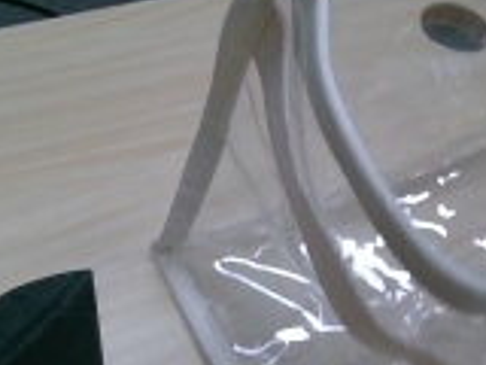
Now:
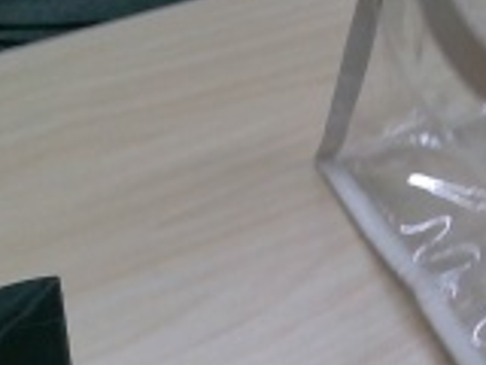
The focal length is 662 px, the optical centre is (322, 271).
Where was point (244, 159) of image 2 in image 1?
[67, 247]
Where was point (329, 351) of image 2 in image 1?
out of view
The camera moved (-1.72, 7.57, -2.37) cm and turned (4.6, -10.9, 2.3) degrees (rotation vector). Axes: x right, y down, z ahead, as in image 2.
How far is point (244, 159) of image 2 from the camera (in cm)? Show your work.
In image 1: (67, 247)
Lens distortion: small
Without the rotation = (67, 247) rotated by (-4.6, 10.9, -2.3) degrees = (203, 307)
Parallax in y = 307 − 159 = 148 px
Pixels from centre = 307 − 271 = 36 px
Depth = (focal length × move down − pixels from centre × move ahead) / parallax = (662 × 7.57 − 36 × (-2.37)) / 148 = (5011.34 − (-85.32)) / 148 = 5096.66 / 148 = 34.4 cm
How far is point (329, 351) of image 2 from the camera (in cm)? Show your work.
In image 1: out of view, so can't triangulate
Estimated depth ≈ 27.6 cm
